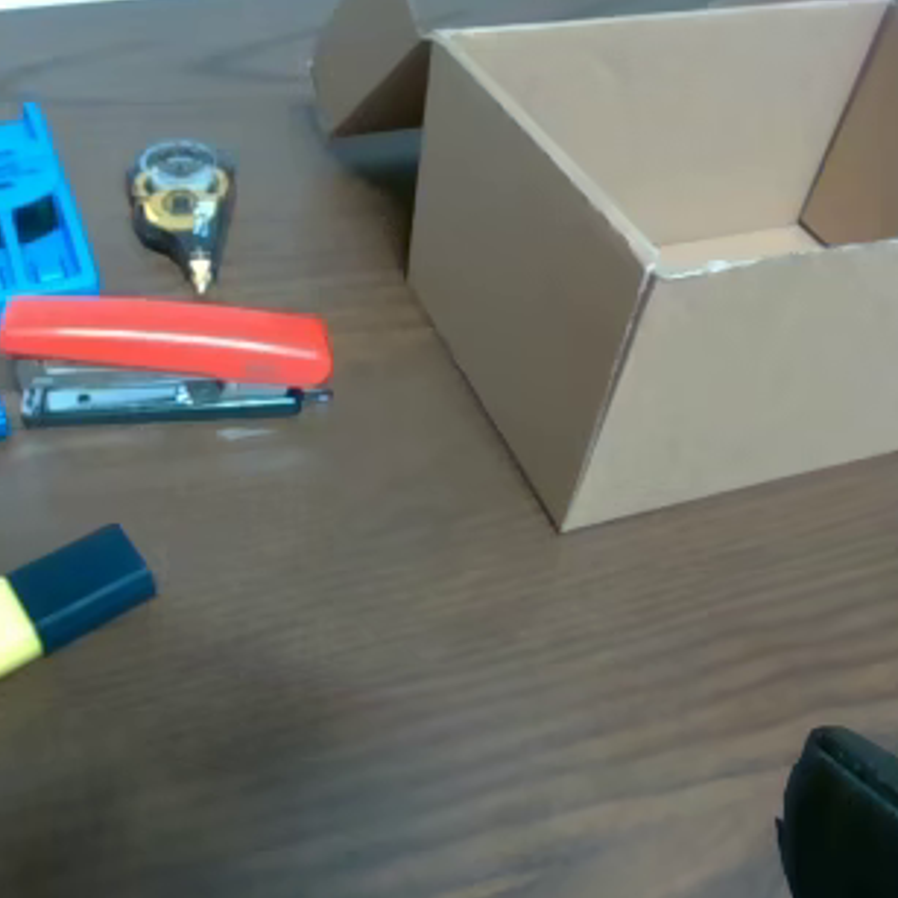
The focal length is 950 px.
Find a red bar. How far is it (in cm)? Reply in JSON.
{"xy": [238, 343], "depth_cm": 30.0}
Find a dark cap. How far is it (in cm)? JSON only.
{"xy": [83, 583], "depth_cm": 25.2}
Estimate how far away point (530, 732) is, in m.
0.245
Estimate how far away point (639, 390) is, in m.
0.255
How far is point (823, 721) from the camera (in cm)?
25.1
